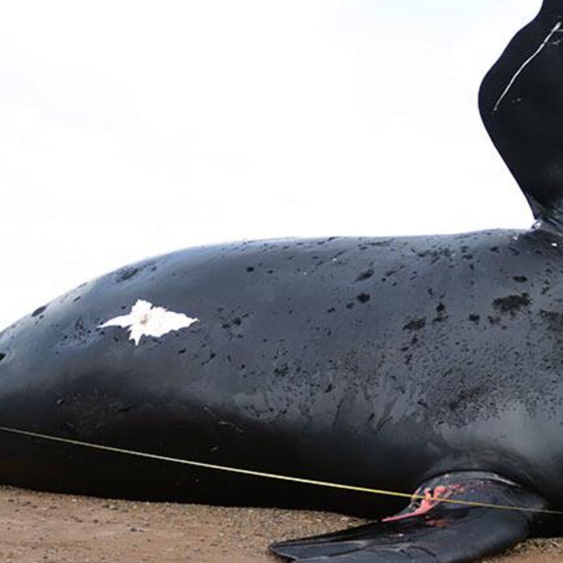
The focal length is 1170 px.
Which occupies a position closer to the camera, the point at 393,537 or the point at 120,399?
the point at 393,537

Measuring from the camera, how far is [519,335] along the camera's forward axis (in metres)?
8.08

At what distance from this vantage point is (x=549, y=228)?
340 inches

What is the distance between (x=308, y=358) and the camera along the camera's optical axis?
848 cm

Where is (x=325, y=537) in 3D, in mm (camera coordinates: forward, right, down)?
(6938, 261, 1522)

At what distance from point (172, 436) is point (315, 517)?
49.3 inches

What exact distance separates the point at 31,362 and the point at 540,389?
13.7 feet

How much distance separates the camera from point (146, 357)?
8977mm

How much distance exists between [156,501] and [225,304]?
1.64m

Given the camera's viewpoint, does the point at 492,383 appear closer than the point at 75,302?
Yes

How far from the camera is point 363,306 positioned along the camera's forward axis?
28.3 feet

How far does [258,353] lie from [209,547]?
1.88 meters

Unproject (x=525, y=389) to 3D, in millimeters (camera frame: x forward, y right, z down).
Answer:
(7834, 1602, 714)

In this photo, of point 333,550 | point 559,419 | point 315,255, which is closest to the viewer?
point 333,550

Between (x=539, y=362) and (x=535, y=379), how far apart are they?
5.4 inches

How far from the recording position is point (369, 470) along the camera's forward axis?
8.10 meters

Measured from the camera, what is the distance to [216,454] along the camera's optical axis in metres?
8.61

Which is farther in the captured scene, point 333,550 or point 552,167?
point 552,167

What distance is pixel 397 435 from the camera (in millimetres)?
8015

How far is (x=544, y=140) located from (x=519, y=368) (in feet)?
5.56

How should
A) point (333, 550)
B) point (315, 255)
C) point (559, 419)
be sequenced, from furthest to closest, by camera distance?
point (315, 255)
point (559, 419)
point (333, 550)

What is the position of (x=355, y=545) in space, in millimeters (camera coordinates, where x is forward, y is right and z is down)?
(6540, 415, 1474)

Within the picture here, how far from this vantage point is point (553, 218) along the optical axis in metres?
8.63
